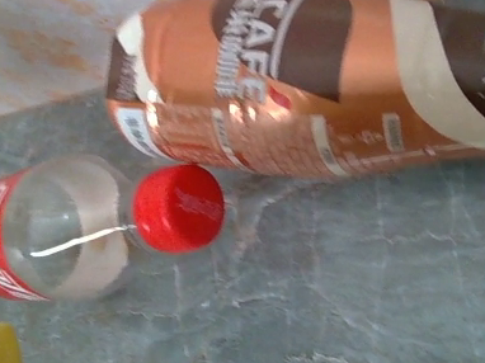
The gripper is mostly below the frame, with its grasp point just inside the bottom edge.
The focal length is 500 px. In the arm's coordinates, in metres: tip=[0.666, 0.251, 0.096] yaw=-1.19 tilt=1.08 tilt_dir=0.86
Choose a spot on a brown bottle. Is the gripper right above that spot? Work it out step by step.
Brown bottle: pixel (337, 80)
Where the gripper would land: (418, 361)
Error right in the picture ≈ 0.012 m (as if seen from straight overhead; perspective puts the point's pixel left of the landing spot)
Error up in the picture ≈ 0.061 m
Picture right, in the arm's axes = (cos(yaw), sin(yaw)) = (cos(-1.19), sin(-1.19)) = (0.372, -0.928)
Picture up, in the arm's axes = (-sin(yaw), cos(yaw)) = (0.928, 0.372)
Move = error right · picture right + error up · picture up = 0.012 · (0.372, -0.928) + 0.061 · (0.928, 0.372) = (0.061, 0.012) m
Target = tip + move = (0.666, 0.251) + (0.061, 0.012) = (0.727, 0.263) m
Distance to move = √(0.061² + 0.012²) = 0.062 m
Lined up (within 0.02 m)? 0.062 ≥ 0.02, so no
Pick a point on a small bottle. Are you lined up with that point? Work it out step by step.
Small bottle: pixel (64, 237)
Where the gripper would land: (418, 361)
Error right in the picture ≈ -0.127 m
Error up in the picture ≈ 0.051 m
Picture right, in the arm's axes = (cos(yaw), sin(yaw)) = (cos(-1.19), sin(-1.19)) = (0.372, -0.928)
Picture up, in the arm's axes = (-sin(yaw), cos(yaw)) = (0.928, 0.372)
Move = error right · picture right + error up · picture up = -0.127 · (0.372, -0.928) + 0.051 · (0.928, 0.372) = (0.000, 0.137) m
Target = tip + move = (0.666, 0.251) + (0.000, 0.137) = (0.666, 0.388) m
Distance to move = √(0.000² + 0.137²) = 0.137 m
Lined up (within 0.02 m)? 0.137 ≥ 0.02, so no
